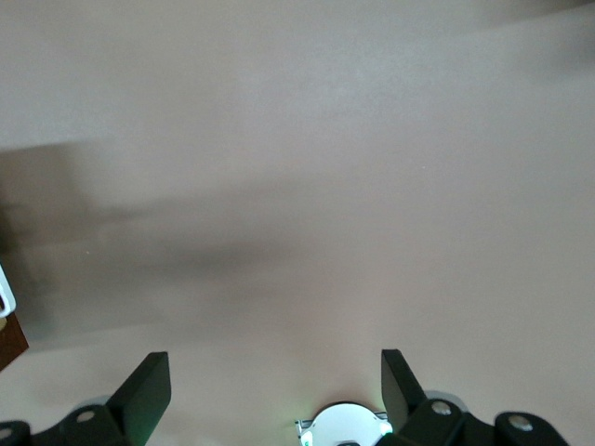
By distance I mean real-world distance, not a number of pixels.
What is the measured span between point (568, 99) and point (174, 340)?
2.648 ft

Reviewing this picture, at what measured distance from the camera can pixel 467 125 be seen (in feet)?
1.910

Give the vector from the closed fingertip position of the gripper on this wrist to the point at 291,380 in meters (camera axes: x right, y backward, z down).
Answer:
(-0.006, -0.556, 0.254)

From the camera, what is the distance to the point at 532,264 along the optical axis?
645 millimetres

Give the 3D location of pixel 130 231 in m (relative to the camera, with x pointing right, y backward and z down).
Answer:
(-0.301, -0.638, 0.013)

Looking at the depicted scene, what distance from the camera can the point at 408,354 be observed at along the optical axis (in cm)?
70.0

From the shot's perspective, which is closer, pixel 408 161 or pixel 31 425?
pixel 408 161

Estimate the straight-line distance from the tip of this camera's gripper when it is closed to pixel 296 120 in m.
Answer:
0.478

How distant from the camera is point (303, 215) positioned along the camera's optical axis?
627mm

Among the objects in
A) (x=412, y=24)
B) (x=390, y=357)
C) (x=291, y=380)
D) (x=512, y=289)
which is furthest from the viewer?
(x=291, y=380)

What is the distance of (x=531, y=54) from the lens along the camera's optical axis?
1.811ft

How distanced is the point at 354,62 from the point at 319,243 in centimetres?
30.3

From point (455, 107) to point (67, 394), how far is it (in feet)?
3.024

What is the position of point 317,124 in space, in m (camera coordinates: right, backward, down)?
(0.029, -0.585, -0.162)

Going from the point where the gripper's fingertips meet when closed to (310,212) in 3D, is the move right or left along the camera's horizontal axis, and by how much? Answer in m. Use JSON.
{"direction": "right", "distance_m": 0.028}

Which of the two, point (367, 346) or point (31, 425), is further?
point (31, 425)

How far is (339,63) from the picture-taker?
0.560 metres

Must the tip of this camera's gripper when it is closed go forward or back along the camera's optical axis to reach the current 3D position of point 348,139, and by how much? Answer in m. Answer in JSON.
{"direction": "forward", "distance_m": 0.427}

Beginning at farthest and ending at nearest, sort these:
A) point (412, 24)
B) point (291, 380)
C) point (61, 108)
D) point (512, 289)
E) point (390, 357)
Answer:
point (291, 380)
point (512, 289)
point (61, 108)
point (412, 24)
point (390, 357)

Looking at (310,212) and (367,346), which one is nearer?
(310,212)

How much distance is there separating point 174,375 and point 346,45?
0.686 m

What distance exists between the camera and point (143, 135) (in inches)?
23.33

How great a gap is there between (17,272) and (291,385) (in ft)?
1.846

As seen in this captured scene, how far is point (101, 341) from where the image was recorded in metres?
0.700

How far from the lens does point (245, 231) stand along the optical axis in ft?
2.087

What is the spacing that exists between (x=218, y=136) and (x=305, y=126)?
14.3cm

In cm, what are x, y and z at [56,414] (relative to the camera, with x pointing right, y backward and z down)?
(-51.2, -74.9, 40.1)
